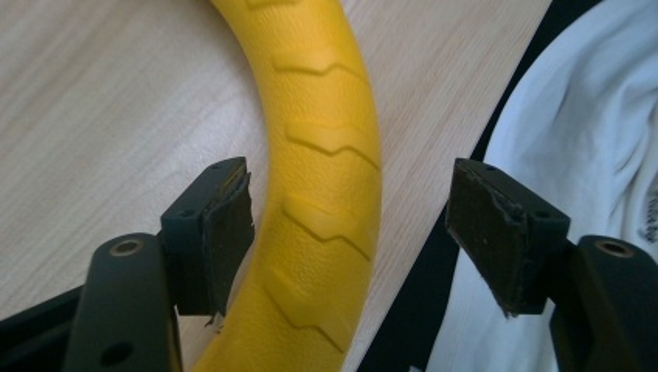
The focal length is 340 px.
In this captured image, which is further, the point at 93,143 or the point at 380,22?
the point at 380,22

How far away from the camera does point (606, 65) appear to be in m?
0.24

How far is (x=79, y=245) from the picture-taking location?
12.6 cm

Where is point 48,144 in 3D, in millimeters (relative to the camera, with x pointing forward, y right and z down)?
(129, -108, -16)

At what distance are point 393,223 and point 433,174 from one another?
0.103ft

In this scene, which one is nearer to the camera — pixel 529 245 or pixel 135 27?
pixel 529 245

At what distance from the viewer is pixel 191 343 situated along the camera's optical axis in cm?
12.6

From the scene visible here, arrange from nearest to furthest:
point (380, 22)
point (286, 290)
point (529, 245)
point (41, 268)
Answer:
point (529, 245)
point (286, 290)
point (41, 268)
point (380, 22)

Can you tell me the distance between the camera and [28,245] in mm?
123

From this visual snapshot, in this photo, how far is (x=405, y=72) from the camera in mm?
164

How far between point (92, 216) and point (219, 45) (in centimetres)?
8.7

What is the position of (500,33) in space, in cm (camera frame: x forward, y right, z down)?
(17.9, 9.2, -8.2)

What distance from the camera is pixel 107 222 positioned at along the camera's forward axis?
129mm

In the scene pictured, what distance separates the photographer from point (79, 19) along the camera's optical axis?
0.454 feet

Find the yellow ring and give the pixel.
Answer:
(326, 192)

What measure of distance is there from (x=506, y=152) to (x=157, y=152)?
0.22m

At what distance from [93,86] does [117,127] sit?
0.02 meters

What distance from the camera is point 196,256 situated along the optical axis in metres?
0.07
